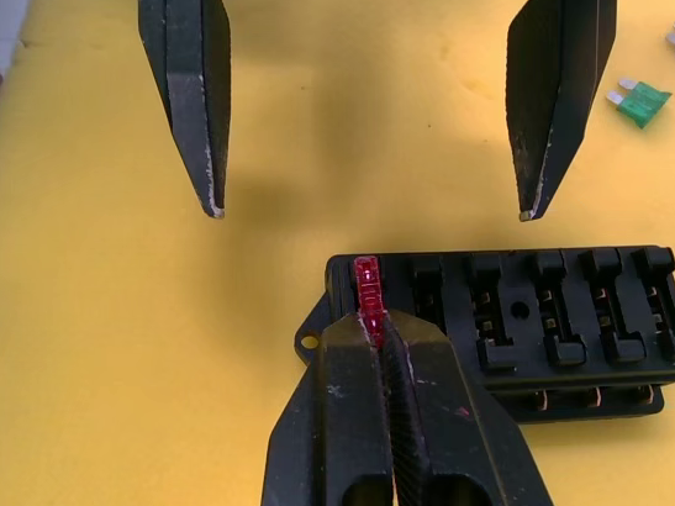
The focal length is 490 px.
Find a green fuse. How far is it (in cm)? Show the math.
Position in the image: (644, 101)
Endpoints: (620, 84), (657, 111)
Apparent size = sqrt((657 - 620)**2 + (111 - 84)**2) = 46 px
True size ~ 1.7 cm
Depth = focal length * true size / apparent size = 490 * 1.7 / 46 = 18.1 cm
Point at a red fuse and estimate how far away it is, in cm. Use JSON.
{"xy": [368, 272], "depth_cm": 11.2}
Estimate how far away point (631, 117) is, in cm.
17.8
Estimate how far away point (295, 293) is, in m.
0.146
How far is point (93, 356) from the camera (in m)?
0.136
